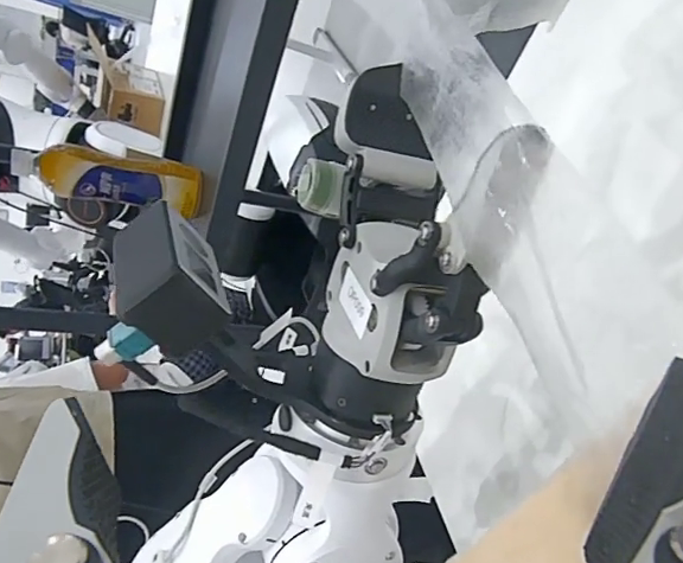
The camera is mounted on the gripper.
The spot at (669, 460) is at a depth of 77 millimetres.
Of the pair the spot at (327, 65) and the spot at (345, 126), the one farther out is the spot at (327, 65).
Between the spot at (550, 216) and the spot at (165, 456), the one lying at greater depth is the spot at (165, 456).
